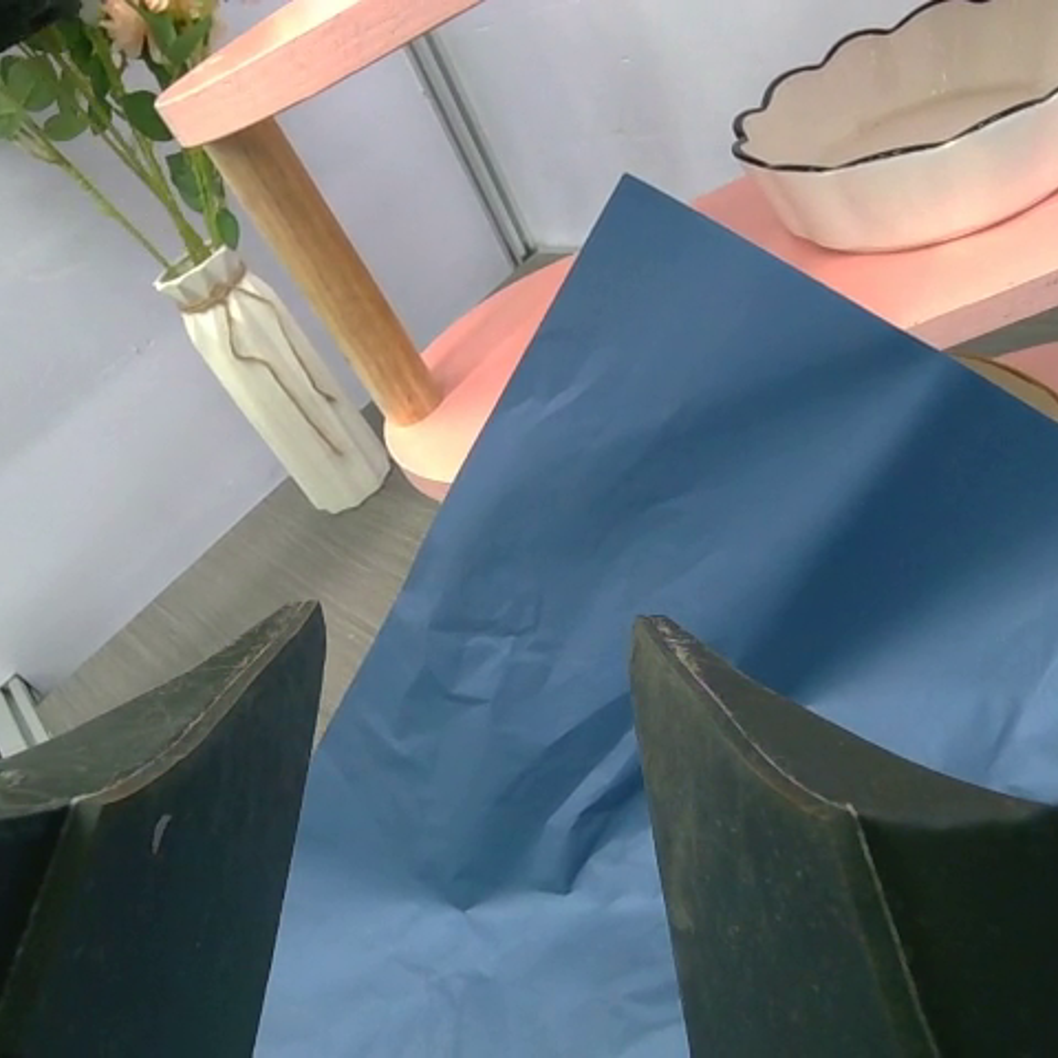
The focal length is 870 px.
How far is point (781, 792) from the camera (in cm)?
7.5
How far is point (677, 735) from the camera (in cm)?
11.4
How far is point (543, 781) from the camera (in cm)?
39.1
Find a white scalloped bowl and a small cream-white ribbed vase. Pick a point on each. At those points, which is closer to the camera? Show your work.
White scalloped bowl: pixel (935, 111), depth ≈ 37.4 cm
Small cream-white ribbed vase: pixel (274, 386), depth ≈ 68.4 cm
Depths: 37.4 < 68.4
Closer: white scalloped bowl
